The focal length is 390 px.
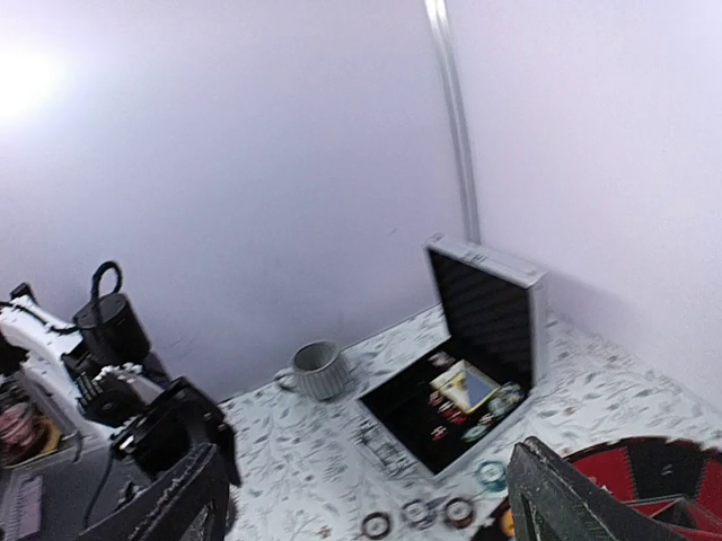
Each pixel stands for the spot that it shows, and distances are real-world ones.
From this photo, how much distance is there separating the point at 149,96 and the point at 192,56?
0.098 metres

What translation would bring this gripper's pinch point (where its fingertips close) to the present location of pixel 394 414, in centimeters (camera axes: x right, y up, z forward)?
(4.8, -17.8, 48.4)

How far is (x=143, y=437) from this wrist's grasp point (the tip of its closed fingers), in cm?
25.8

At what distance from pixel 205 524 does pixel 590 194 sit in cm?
63.8

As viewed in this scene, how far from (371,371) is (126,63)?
0.703 metres

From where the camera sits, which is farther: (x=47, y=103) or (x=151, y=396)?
(x=47, y=103)

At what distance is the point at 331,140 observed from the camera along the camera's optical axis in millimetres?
679

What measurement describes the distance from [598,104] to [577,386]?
0.438 meters

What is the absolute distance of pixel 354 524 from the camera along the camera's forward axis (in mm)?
435

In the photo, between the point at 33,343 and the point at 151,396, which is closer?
the point at 151,396

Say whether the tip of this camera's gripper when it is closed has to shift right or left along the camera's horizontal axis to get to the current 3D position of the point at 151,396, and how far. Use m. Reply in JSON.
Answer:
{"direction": "left", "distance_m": 0.181}

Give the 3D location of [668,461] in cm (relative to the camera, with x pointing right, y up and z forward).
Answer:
(41.9, -26.5, 36.4)

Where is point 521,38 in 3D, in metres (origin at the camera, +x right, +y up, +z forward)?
(0.262, 0.378, 0.519)

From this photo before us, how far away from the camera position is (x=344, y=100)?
0.661 m

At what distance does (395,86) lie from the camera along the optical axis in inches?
26.99

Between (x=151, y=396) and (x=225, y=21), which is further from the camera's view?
(x=225, y=21)

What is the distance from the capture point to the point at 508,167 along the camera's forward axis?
0.693 meters

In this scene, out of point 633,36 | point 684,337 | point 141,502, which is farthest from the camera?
point 684,337

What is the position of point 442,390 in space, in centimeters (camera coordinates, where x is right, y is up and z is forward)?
(12.7, -19.4, 58.2)

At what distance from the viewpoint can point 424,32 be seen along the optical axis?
0.663 m

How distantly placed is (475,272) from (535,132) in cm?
29.4

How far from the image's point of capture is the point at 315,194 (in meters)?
0.706

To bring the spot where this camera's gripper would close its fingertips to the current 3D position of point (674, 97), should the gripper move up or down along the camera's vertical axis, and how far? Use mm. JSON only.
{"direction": "up", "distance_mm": 265}

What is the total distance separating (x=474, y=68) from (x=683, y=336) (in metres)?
0.599

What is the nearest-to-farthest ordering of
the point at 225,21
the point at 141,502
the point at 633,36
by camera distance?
the point at 141,502 → the point at 633,36 → the point at 225,21

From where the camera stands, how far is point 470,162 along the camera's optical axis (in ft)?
2.583

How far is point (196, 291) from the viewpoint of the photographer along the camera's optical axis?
0.680m
